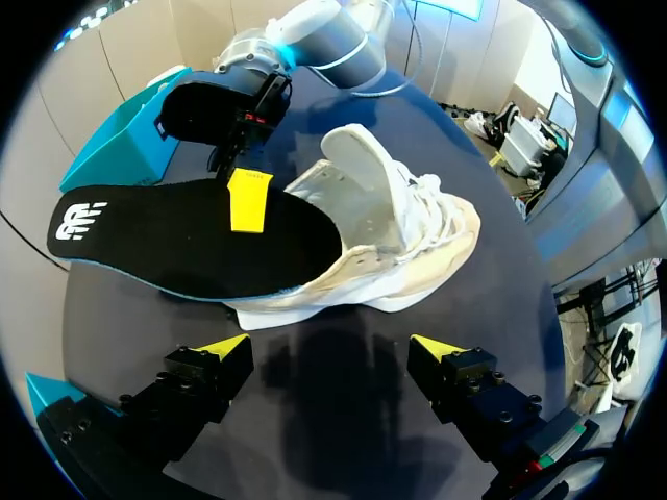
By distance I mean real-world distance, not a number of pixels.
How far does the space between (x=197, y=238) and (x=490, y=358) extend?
0.534 ft

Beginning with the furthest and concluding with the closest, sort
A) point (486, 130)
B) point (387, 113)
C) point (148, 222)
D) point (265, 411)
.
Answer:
point (486, 130) → point (387, 113) → point (265, 411) → point (148, 222)

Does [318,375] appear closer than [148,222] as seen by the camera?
No

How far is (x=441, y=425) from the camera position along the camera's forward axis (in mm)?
161

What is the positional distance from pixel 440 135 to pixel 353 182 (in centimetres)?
34.8

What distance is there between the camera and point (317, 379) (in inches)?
7.48

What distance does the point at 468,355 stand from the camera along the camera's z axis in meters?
0.077

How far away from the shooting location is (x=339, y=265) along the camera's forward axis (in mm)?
134

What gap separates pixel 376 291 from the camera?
17.7 centimetres

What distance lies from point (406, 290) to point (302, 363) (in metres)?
0.122

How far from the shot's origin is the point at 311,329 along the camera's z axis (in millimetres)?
212

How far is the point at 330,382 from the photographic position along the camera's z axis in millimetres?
189

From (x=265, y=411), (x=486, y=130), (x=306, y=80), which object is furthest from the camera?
(x=486, y=130)

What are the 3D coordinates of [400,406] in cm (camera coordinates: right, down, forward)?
(6.9, 15.2, 17.5)

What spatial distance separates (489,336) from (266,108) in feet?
1.074

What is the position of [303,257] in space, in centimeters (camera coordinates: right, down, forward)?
(-1.9, 0.2, 15.2)

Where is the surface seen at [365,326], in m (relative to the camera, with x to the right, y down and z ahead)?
(0.034, 0.072, 0.213)

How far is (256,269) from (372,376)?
6.03 inches

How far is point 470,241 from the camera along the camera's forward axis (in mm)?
192

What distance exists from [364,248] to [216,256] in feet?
0.287

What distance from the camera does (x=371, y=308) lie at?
0.724 ft

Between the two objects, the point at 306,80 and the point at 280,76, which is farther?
the point at 306,80

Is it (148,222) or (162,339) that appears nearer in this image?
(148,222)
